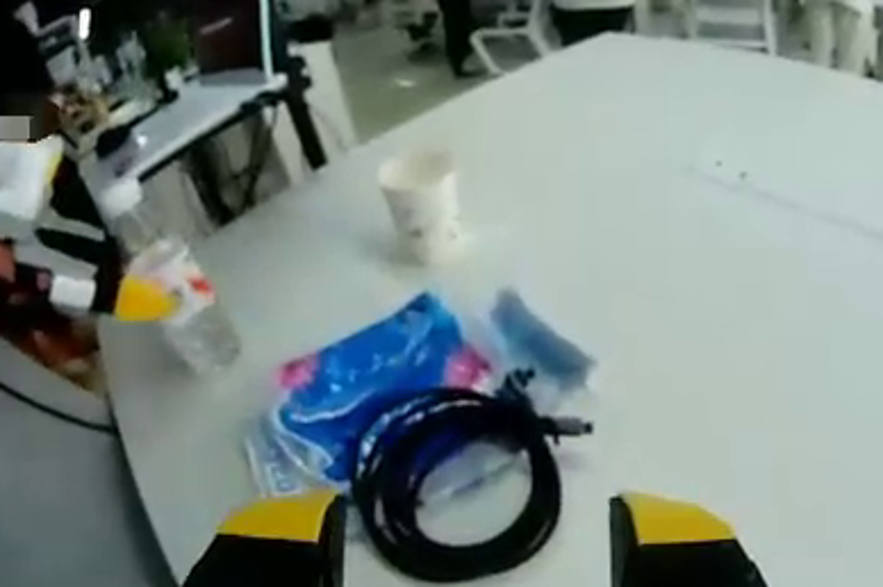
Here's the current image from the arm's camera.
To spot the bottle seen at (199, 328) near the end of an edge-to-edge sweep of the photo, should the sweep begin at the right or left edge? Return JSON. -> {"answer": "right"}
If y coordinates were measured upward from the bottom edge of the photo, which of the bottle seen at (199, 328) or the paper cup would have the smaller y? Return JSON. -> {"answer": "the bottle"}
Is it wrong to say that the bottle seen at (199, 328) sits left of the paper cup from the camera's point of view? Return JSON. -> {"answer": "no"}
